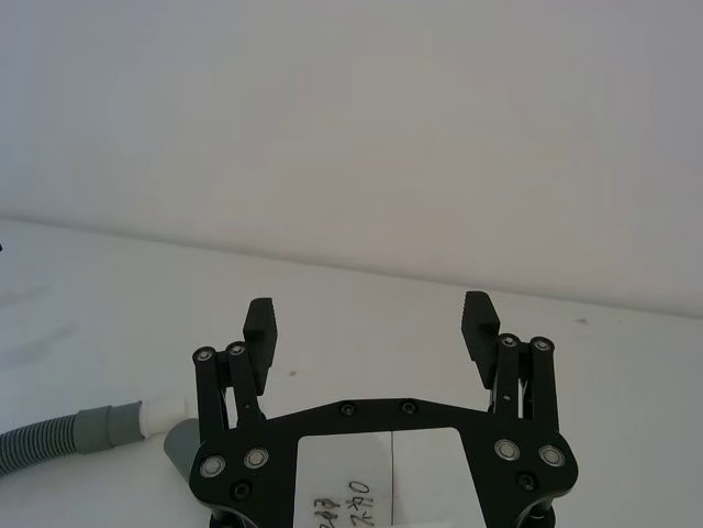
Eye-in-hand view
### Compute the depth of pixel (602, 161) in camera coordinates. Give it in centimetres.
36.0 centimetres.

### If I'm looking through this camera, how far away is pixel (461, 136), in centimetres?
37.8 centimetres.

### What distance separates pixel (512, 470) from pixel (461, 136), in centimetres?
32.6 centimetres.

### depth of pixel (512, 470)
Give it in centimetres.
9.9 centimetres.

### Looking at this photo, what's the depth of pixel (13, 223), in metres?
0.493 metres.

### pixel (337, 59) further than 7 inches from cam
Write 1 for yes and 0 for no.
1

